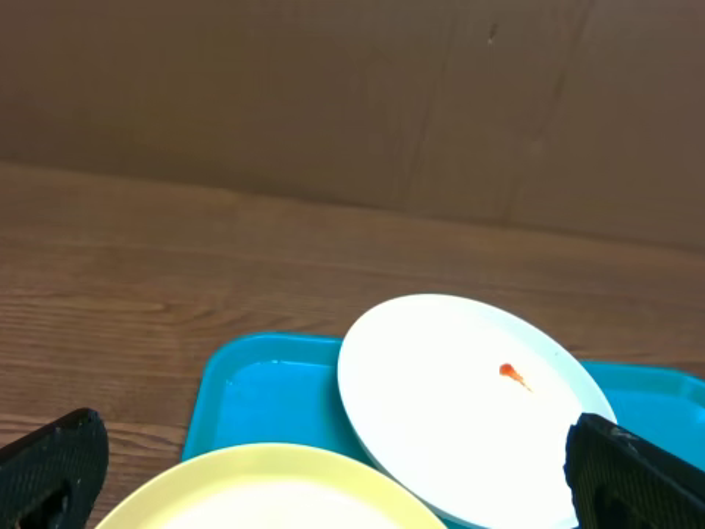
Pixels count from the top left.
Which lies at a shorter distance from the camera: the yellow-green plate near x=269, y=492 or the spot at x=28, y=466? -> the spot at x=28, y=466
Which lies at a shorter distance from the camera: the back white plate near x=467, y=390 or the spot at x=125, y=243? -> the back white plate near x=467, y=390
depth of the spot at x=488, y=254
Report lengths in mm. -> 567 mm
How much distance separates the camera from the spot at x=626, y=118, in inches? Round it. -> 23 in
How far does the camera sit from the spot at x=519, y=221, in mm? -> 656 mm
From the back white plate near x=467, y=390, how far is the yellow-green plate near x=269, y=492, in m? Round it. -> 0.17 m
